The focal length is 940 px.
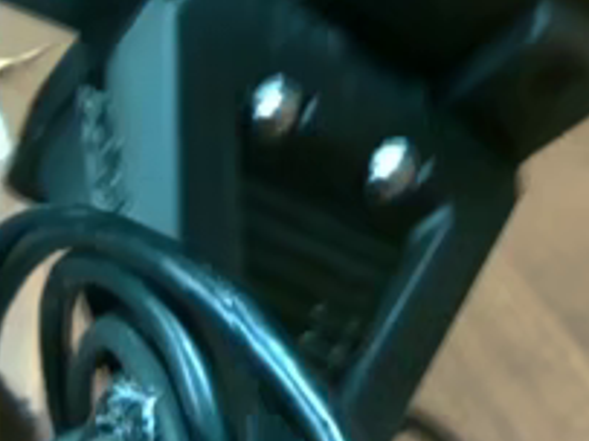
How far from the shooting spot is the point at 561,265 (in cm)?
72.8

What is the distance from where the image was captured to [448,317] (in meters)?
0.14

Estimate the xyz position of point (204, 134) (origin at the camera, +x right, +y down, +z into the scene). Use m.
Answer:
(-0.012, -0.011, 0.123)

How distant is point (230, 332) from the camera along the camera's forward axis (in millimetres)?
104

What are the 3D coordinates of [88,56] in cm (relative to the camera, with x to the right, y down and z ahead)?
(-3.5, -2.8, 15.6)

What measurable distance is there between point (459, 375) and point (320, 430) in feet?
1.90

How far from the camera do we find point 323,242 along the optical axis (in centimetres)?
13.8

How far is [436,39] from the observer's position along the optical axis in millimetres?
143

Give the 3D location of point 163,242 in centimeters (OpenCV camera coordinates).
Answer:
(-1.6, 0.2, 11.5)

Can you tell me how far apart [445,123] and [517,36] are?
0.055 feet

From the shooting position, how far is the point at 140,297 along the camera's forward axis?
113 millimetres

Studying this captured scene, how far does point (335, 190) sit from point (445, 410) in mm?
520

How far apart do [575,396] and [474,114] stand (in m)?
0.52

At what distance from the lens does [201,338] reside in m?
0.11

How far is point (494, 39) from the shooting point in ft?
0.47

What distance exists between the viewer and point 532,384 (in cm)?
64.1

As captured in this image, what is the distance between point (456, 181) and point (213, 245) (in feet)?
0.14
